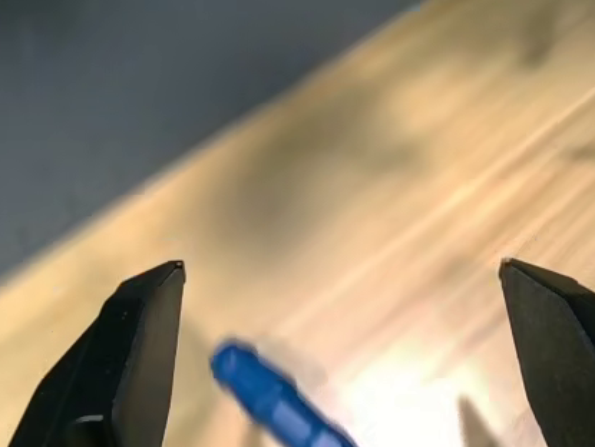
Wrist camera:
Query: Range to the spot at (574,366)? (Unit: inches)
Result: The spot at (574,366) sits about 3.7 inches away.
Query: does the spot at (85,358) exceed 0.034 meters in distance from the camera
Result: Yes.
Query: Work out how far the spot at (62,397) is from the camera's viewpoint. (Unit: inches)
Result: That's 3.0 inches.
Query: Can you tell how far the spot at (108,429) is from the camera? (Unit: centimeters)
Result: Depth: 7.3 centimeters.
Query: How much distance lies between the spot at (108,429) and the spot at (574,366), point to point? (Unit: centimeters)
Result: It comes to 7.5 centimeters.
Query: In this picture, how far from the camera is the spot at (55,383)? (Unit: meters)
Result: It's about 0.080 meters away.
